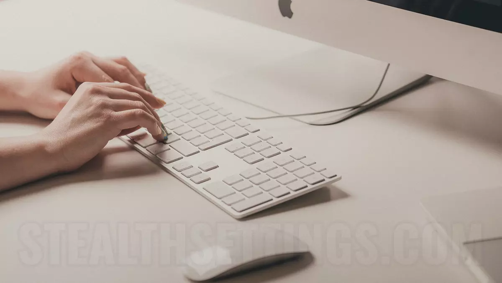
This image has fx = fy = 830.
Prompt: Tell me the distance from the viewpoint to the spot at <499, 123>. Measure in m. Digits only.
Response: 1.009

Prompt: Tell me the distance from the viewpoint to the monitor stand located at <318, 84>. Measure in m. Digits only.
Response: 1.111

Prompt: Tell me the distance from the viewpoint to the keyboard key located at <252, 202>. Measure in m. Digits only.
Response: 0.840

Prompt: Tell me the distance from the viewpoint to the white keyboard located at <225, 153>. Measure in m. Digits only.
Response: 0.921

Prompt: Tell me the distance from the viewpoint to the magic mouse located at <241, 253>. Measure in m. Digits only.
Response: 0.765

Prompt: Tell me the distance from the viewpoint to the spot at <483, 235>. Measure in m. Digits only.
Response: 0.793

